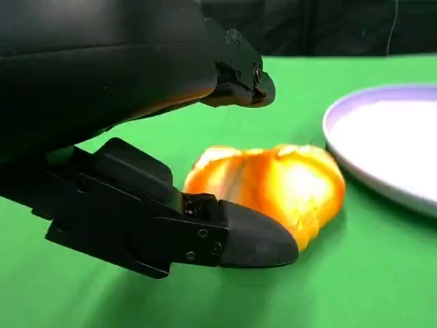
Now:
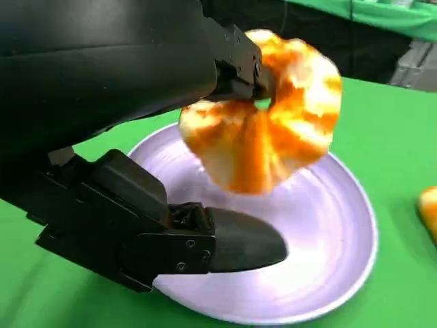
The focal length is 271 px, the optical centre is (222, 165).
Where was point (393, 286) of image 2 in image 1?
out of view
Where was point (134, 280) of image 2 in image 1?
on the gripper
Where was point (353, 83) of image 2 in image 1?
out of view
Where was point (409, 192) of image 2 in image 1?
out of view
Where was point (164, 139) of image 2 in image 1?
[344, 106]
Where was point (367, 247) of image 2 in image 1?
out of view
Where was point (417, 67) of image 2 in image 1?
out of view
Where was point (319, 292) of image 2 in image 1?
out of view
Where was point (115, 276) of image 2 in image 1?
on the gripper
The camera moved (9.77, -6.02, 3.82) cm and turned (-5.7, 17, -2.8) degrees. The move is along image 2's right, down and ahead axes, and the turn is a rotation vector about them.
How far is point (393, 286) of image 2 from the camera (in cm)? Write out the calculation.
Same point in image 1: out of view, so can't triangulate
Depth by eye: about 18.4 cm
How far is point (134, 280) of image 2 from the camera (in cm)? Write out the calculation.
Same point in image 1: it moves with the camera, so can't triangulate
Depth by eye: about 9.0 cm
